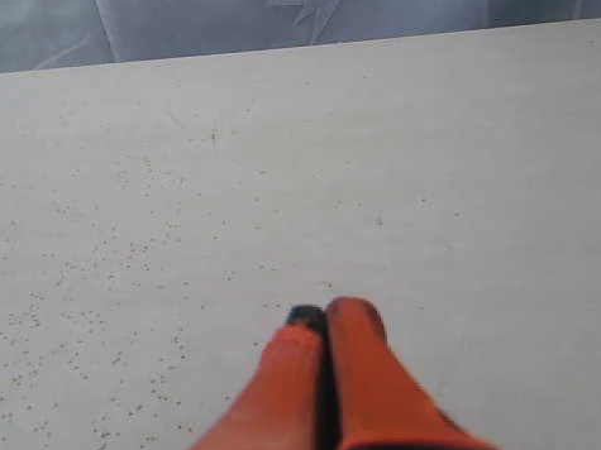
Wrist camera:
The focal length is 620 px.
How much further away from here is point 559,286 than point 537,405 in cm? Answer in a sentence. The extra depth of point 559,286 over point 537,405 is 5.8 centimetres.
What's the 3D distance point 32,214 to point 537,405 in cm? Answer in a sentence. The Euclidean distance from point 32,214 to point 537,405 measures 36.1 centimetres.
What is the distance between the camera and point 396,191 in cm? Answer in a sentence. The distance between the camera and point 396,191 comes out to 44.6 centimetres.
How distant is point 179,229 from point 84,180 in cm? Answer in a sentence. The distance of point 84,180 from point 179,229 is about 11.3 centimetres.
Measure point 559,286 to point 396,191, straight line. (Unit: cm) Answer in a sentence. The estimated distance from point 396,191 to point 559,286 is 13.2 centimetres.
what is distance of point 84,180 to the camera
(Unit: cm) Answer in a sentence. Point 84,180 appears at a camera distance of 49.7 centimetres.
How far is point 179,229 from me, looking through this camera in cm? Answer in a sentence. From where the picture was taken, point 179,229 is about 43.4 centimetres away.
